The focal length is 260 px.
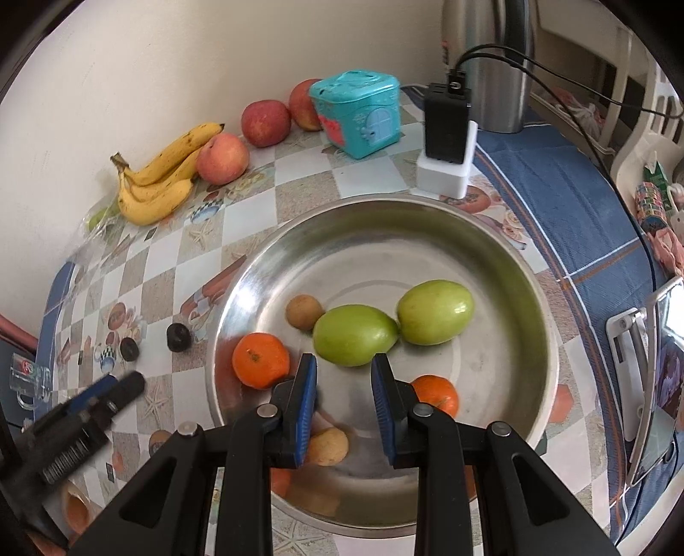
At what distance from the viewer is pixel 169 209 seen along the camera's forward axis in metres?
0.30

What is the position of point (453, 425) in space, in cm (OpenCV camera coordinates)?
(3.4, 3.9, 6.6)

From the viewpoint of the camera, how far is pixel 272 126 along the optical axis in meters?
0.29

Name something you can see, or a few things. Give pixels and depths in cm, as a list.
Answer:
- steel bowl [538, 338]: 12.8 cm

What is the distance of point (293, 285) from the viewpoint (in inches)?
8.24

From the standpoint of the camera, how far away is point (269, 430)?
0.233 feet

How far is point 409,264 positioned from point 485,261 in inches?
2.33

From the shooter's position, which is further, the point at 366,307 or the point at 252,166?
the point at 252,166

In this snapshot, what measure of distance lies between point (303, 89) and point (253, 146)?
119 millimetres

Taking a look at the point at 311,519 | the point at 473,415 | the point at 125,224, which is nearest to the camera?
the point at 311,519

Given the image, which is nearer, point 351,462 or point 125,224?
point 351,462

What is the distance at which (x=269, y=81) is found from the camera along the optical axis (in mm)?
302

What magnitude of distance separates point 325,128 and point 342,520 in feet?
1.18

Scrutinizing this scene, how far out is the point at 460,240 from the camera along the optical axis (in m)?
0.18

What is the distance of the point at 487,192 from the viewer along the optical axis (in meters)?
0.21

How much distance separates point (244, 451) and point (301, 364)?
2.15 inches

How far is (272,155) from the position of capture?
313 mm

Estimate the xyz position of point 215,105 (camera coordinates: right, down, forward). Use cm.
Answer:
(-20.6, -30.9, 31.2)
